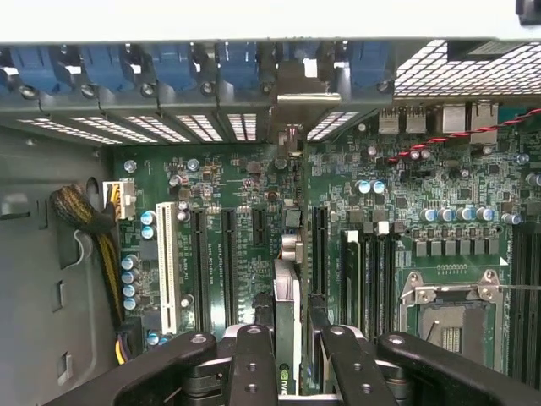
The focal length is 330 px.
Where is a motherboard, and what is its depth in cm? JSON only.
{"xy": [412, 247], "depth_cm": 23.2}
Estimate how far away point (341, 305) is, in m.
0.232
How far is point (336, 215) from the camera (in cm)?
22.8
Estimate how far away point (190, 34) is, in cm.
7.4
